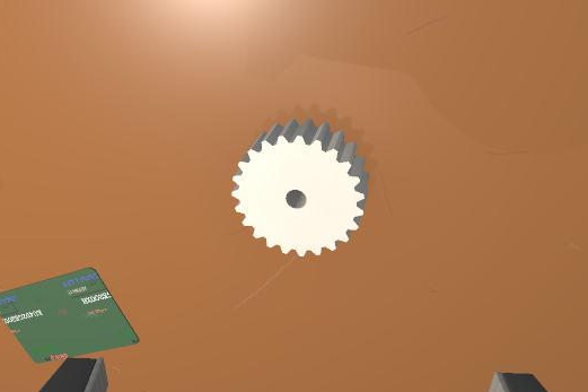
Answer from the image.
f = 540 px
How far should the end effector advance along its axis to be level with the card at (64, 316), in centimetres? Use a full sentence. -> Depth-wise, along the approach, the card at (64, 316) lies in front of the fingers by 14.5 cm.
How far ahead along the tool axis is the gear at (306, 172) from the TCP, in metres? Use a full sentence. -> The axial distance from the jaws to the gear at (306, 172) is 0.098 m.
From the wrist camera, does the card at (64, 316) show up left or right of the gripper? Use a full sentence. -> From the hand's current position, the card at (64, 316) is to the left.
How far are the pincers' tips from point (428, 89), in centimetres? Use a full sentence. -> Point (428, 89) is located 12.5 cm from the end effector's fingertips.
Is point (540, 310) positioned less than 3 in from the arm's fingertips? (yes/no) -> no
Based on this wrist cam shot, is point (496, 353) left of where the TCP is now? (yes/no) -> no
